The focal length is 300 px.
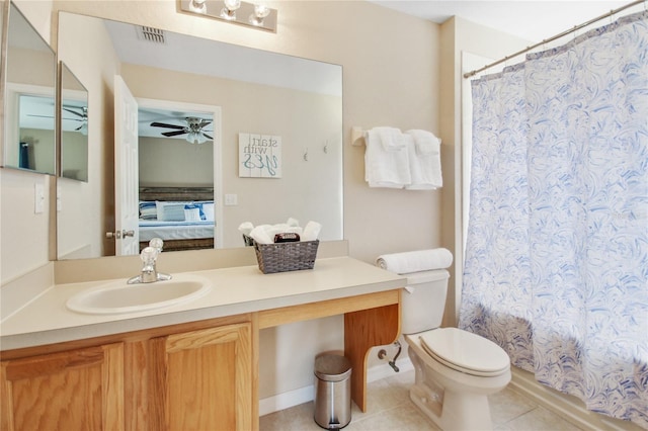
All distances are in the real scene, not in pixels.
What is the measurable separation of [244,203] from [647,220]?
75.0 inches

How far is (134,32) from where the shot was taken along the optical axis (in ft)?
4.75

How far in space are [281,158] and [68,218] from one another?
104cm

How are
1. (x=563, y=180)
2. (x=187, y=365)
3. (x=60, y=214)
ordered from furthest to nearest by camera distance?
(x=563, y=180) > (x=60, y=214) > (x=187, y=365)

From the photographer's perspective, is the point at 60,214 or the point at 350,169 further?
the point at 350,169

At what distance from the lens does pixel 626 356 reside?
1.39 m

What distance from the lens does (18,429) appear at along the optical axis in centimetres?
84

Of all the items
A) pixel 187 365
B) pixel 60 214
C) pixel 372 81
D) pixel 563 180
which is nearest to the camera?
pixel 187 365

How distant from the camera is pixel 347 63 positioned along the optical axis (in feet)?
6.33

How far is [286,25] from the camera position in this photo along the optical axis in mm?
1757

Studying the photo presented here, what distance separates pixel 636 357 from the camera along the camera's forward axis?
1.37m

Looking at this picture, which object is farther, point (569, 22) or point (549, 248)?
point (569, 22)

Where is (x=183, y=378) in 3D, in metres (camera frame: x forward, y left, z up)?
(1.03, 0.48, -0.56)

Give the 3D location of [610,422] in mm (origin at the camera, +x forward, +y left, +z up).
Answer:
(1512, -1429, -1035)

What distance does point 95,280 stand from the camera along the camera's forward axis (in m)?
1.37

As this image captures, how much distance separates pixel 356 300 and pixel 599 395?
1.29 meters

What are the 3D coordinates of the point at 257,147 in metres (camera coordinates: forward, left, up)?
(1.72, 0.38, 0.39)

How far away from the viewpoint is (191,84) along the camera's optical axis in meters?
1.57

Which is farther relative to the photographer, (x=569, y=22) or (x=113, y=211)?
(x=569, y=22)

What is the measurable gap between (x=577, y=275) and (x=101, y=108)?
2502 mm

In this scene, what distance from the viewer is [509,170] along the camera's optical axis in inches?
75.8

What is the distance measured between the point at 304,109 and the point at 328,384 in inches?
61.7

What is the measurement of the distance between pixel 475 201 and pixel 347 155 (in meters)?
0.96
